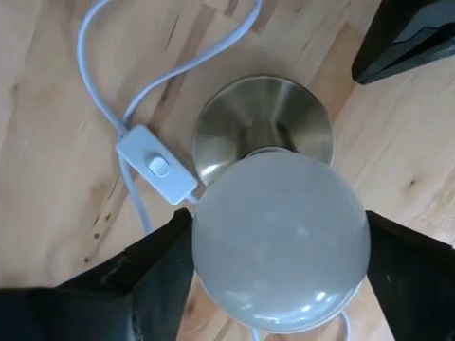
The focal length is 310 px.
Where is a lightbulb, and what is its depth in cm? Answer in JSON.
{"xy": [281, 244], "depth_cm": 8.4}
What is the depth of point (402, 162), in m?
0.235
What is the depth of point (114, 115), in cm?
22.3
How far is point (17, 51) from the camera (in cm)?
20.9
